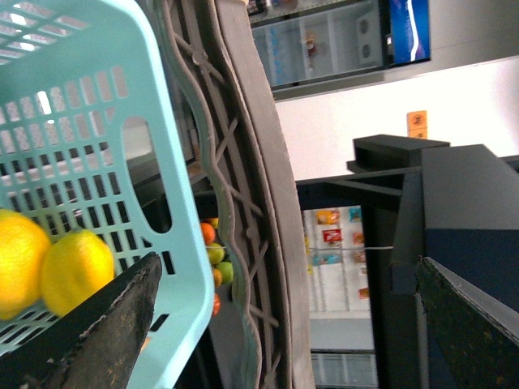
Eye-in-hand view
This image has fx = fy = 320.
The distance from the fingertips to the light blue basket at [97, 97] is 258 mm.
